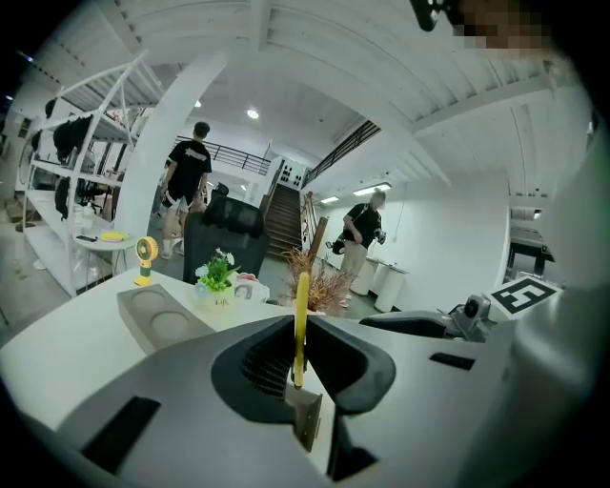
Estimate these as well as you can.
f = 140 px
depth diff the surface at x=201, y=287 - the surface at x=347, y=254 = -191 cm
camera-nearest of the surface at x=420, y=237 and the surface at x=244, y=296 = The surface at x=244, y=296
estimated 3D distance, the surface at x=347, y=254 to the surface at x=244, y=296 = 174 cm
